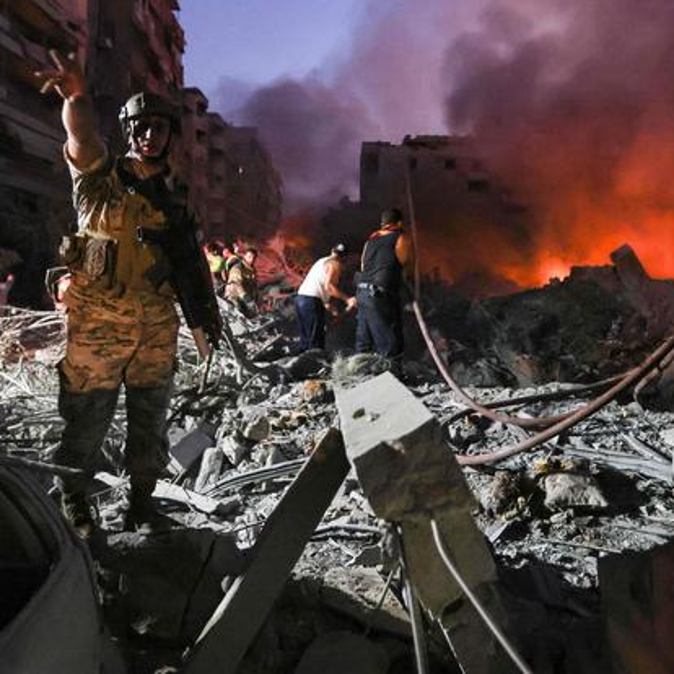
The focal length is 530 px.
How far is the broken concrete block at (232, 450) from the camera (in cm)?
416.8
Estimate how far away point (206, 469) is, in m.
3.977
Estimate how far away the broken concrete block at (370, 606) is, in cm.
209.0
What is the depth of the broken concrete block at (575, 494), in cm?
301.0
